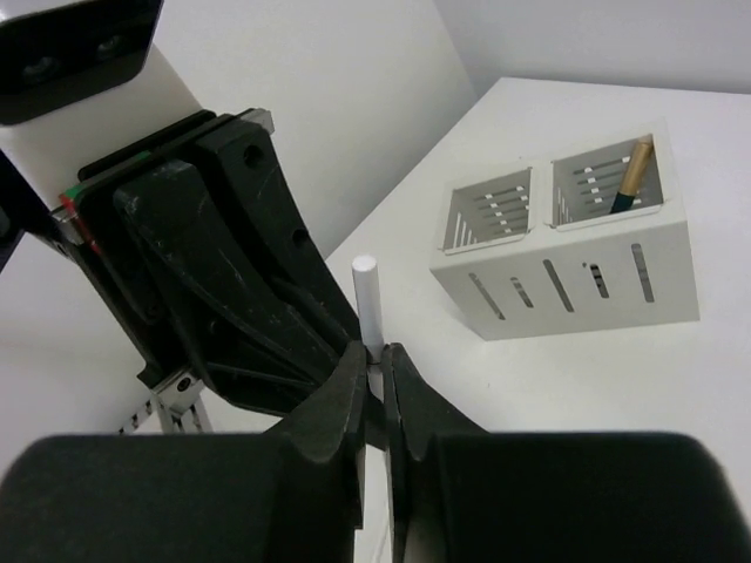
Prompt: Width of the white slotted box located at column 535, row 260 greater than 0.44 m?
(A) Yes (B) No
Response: B

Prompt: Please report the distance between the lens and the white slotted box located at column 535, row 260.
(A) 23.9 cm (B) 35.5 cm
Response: B

